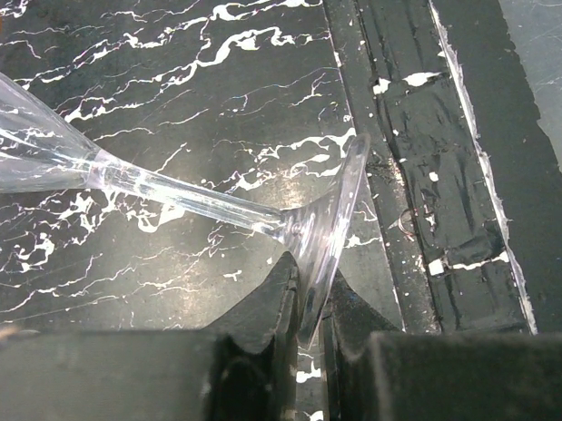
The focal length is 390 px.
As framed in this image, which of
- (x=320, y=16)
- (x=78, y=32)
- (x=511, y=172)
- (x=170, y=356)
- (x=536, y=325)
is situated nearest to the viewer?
(x=170, y=356)

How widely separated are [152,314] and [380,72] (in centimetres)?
29.9

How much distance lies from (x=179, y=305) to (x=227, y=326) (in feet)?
0.943

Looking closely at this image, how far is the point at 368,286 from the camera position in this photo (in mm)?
313

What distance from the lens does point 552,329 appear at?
27.0 centimetres

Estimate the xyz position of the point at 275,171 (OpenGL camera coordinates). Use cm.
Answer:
(-0.4, 3.5, -35.4)

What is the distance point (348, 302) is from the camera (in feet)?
0.308

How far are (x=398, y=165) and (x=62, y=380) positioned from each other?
0.325m

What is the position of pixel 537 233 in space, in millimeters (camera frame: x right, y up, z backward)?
(198, -18, -285)

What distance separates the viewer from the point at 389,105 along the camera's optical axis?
0.341 metres

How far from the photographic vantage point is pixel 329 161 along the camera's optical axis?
1.123 feet

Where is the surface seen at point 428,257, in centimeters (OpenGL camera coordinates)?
(12.0, -3.8, -30.8)

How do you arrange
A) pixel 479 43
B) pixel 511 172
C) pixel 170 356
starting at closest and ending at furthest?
pixel 170 356, pixel 511 172, pixel 479 43

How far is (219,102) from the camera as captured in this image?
1.255 feet

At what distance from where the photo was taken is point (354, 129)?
345mm

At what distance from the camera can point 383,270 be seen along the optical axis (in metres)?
0.312

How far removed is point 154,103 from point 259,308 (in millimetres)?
356

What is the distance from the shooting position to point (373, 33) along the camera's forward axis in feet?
1.174

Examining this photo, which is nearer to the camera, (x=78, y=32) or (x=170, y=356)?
(x=170, y=356)

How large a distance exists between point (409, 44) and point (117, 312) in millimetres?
359

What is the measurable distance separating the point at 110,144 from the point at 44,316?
17.5 cm

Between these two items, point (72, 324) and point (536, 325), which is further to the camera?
point (72, 324)
